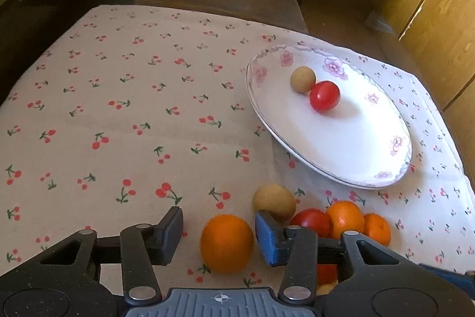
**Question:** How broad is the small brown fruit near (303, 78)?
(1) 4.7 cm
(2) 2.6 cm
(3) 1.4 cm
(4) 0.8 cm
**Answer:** (2)

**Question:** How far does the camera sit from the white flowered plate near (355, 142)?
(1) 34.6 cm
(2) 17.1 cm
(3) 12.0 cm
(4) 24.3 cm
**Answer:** (4)

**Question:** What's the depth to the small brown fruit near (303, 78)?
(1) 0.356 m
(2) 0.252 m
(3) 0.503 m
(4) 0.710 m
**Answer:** (2)

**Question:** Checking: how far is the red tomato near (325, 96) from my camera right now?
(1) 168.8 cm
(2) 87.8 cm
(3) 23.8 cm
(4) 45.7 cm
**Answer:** (3)

